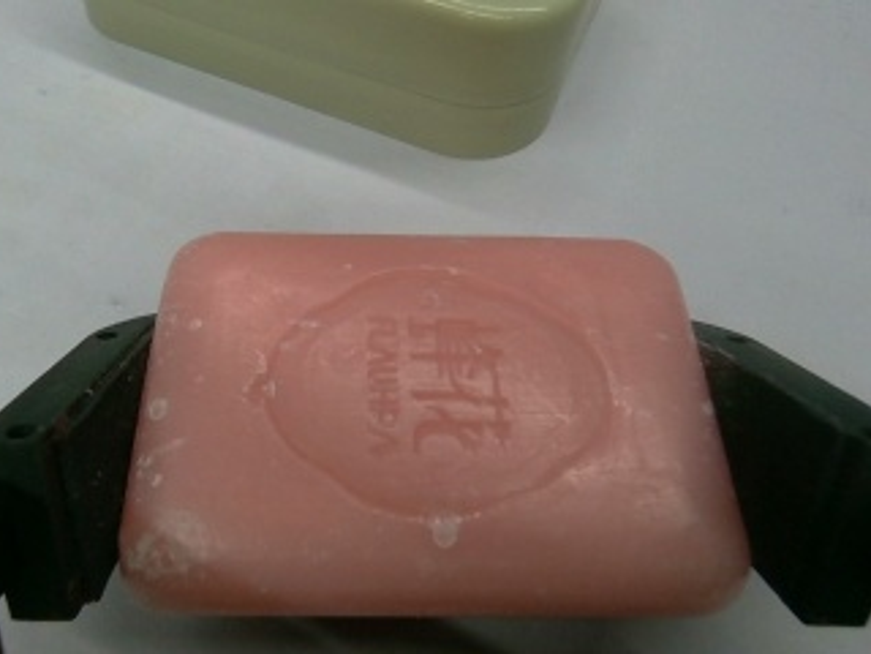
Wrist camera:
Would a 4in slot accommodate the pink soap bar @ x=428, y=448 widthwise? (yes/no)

Yes.

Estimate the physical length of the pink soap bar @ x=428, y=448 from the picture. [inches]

About 2.8in.

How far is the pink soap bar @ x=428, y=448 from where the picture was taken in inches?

About 2.7in.

